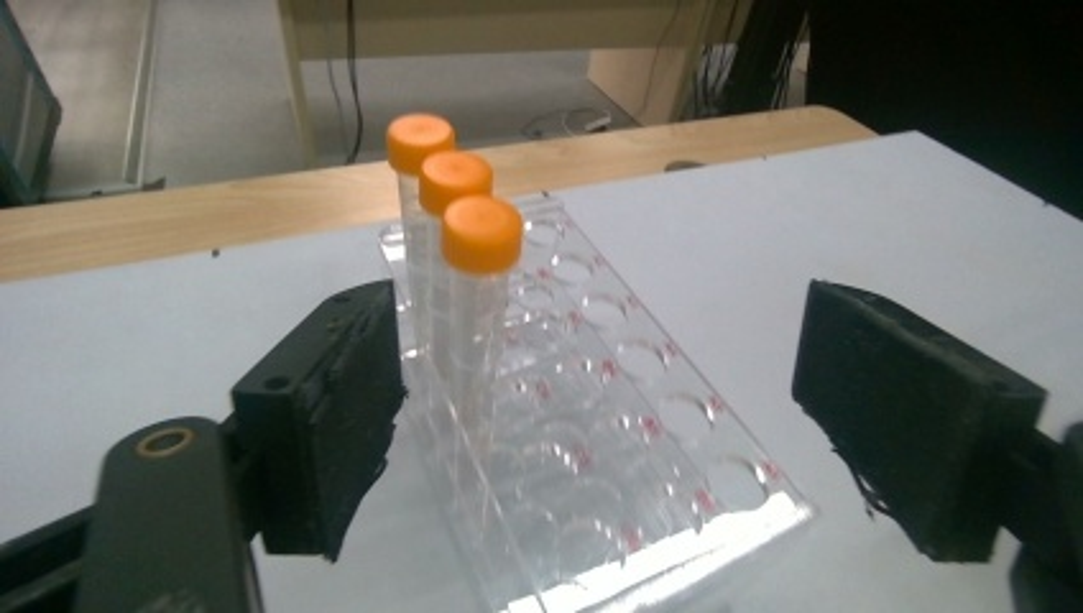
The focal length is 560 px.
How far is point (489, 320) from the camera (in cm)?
15.9
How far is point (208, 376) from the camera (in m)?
0.241
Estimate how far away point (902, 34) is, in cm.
110.5
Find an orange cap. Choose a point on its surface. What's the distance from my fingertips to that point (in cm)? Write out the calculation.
Where the fingertips would meet: at (587, 343), depth ≈ 11.4 cm
Orange cap: at (484, 220), depth ≈ 14.0 cm
Forward = object depth - fingertip depth = 14.0 - 11.4 = 2.6 cm
Right of the fingertips ≈ -2.4 cm
Down from the fingertips ≈ -2.9 cm
Total distance = sqrt(forward^2 + right^2 + down^2) = sqrt(2.6^2 + (-2.4)^2 + (-2.9)^2) = 4.6 cm
